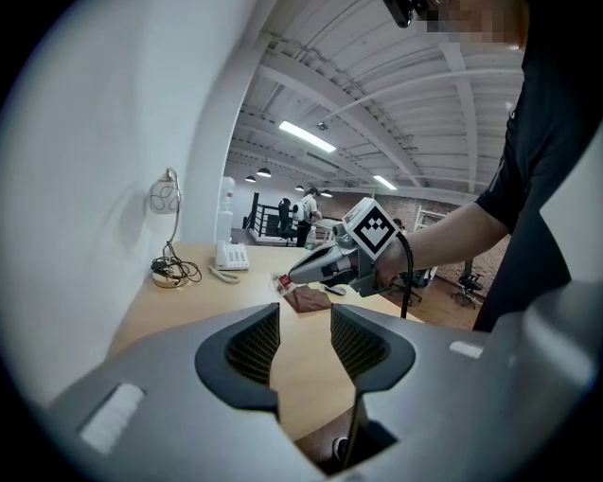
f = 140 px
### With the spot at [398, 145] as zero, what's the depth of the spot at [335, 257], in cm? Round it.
-217 centimetres.

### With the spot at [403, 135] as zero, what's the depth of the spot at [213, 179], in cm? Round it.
-109 centimetres.

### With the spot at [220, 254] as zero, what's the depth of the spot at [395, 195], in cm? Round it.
371 centimetres.

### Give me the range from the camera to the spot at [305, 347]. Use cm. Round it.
33 centimetres.

